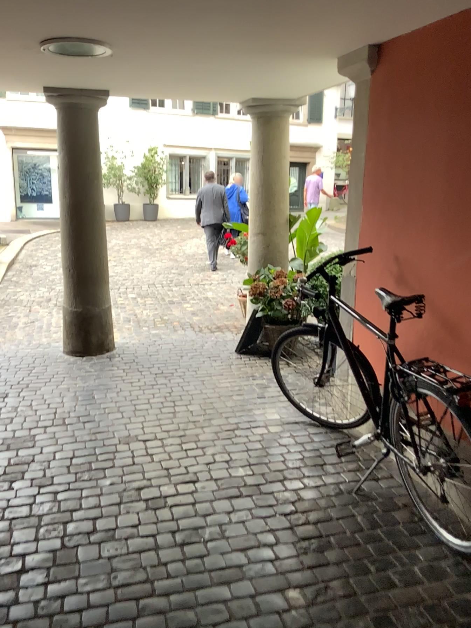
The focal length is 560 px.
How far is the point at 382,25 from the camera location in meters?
2.55

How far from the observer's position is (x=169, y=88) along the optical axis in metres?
4.00

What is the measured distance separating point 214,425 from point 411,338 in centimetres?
134

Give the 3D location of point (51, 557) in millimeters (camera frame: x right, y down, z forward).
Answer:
(-717, 945, 2159)

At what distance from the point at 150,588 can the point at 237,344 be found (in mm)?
3002

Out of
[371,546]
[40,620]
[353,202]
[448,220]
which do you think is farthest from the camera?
[353,202]

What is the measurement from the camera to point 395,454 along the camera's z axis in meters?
2.55

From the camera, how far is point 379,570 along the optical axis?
213 cm

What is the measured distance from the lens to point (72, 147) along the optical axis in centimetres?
448

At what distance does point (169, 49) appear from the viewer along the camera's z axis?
295 cm

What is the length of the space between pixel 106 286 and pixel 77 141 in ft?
4.02

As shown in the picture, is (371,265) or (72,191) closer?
(371,265)

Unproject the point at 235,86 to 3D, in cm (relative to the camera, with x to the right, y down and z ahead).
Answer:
(0, -161, 396)

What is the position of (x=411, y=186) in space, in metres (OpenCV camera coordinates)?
(0.85, -0.62, 2.73)

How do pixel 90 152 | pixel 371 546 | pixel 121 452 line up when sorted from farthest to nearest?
pixel 90 152, pixel 121 452, pixel 371 546

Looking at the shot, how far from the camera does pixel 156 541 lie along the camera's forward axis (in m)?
2.28

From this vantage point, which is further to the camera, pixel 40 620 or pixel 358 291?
pixel 358 291

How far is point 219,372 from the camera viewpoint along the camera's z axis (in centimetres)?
442

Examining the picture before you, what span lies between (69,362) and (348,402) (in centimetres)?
233

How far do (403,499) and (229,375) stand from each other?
6.49 ft

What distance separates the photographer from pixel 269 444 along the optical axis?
319cm

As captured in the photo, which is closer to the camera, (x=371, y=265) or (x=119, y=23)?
(x=119, y=23)

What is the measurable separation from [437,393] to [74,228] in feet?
11.3
